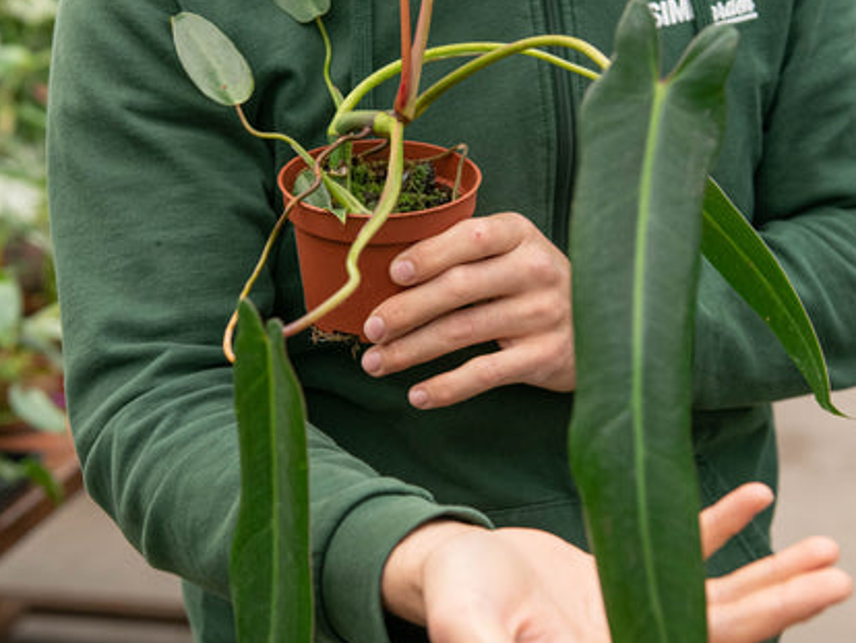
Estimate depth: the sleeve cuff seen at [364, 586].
approximately 76.6cm
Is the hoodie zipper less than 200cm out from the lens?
yes
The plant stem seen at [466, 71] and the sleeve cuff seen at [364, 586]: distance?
approximately 23.7cm
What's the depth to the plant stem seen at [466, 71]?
approximately 80.0cm
